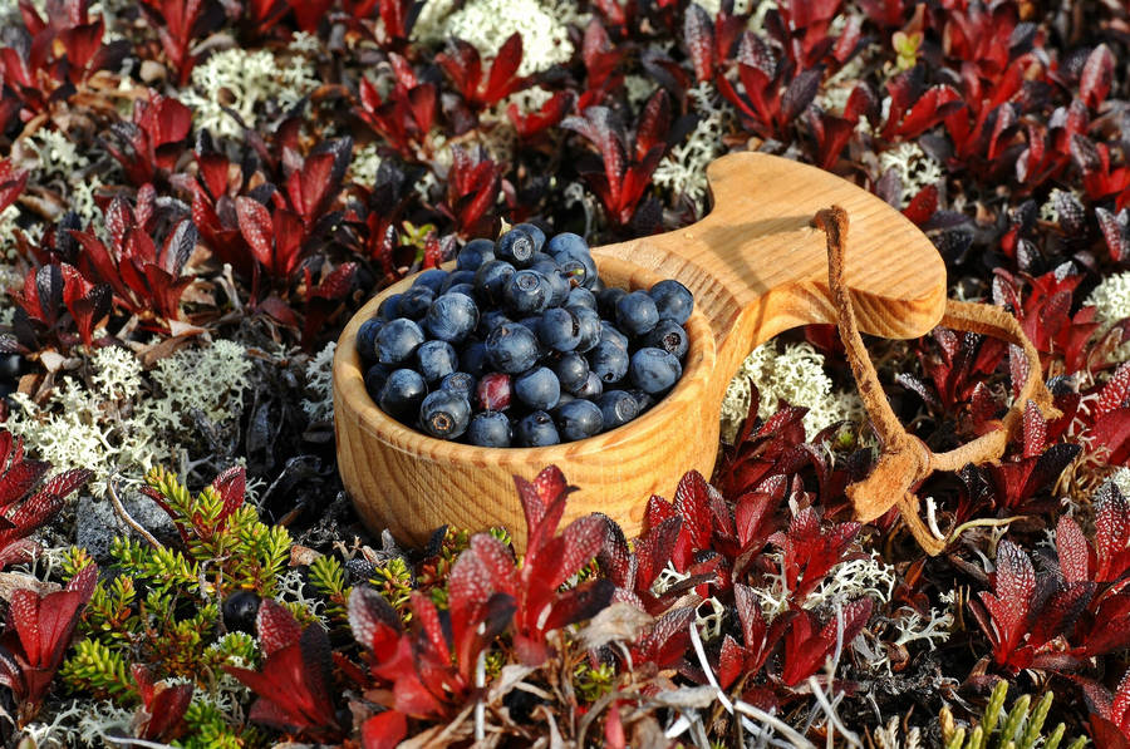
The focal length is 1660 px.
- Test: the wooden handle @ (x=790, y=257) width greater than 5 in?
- no
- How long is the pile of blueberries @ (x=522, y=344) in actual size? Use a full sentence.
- At its longest, the pile of blueberries @ (x=522, y=344) measures roughly 2.8 in.
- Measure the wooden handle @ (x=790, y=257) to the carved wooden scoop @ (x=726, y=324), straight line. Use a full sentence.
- Going straight from the wooden handle @ (x=790, y=257) to the carved wooden scoop @ (x=726, y=324) covers 1.2 in.
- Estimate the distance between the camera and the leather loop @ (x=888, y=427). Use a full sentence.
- The estimated depth of the leather loop @ (x=888, y=427) from the camera is 14.3 in.
